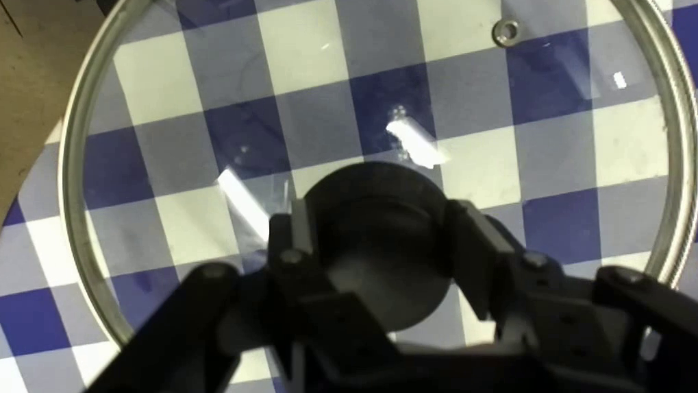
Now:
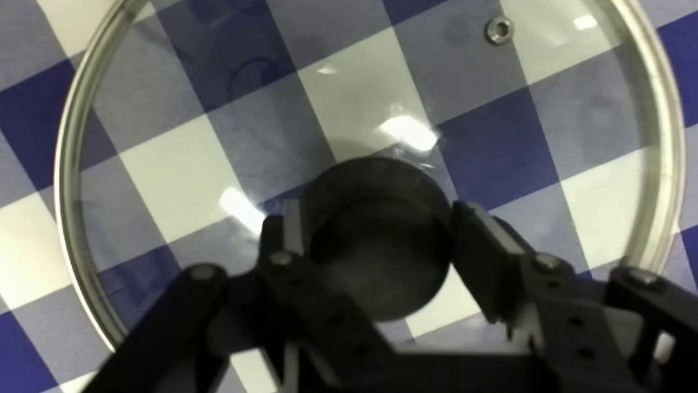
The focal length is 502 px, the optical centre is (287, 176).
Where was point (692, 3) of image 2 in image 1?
[565, 186]
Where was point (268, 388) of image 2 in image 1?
hidden
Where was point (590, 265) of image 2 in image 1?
[467, 344]
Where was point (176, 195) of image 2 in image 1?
[188, 234]
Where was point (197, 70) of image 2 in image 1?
[222, 155]
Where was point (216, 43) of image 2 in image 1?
[239, 140]
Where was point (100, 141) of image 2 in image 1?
[143, 186]
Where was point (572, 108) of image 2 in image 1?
hidden
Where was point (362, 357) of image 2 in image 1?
on the gripper
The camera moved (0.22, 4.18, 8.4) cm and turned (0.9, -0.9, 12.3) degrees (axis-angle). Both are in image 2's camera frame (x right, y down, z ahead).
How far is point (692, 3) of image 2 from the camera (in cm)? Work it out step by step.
Same point in image 1: (565, 186)
Lens distortion: small
With the camera's turn undone = (565, 186) rotated by (-0.9, 0.9, -12.3) degrees = (572, 133)
Shift in y = 133 − 3 = 130 px
Pixels from centre = 133 − 176 = -43 px
Depth = (focal length × move down − pixels from centre × move ahead) ÷ shift = (502 × 4.18 − (-43) × 8.4) ÷ 130 = (2098.36 − (-361.2)) ÷ 130 = 2459.56 ÷ 130 = 18.9 cm
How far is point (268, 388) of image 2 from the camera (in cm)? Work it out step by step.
Same point in image 1: hidden, so can't triangulate
Estimated depth ≈ 23.8 cm
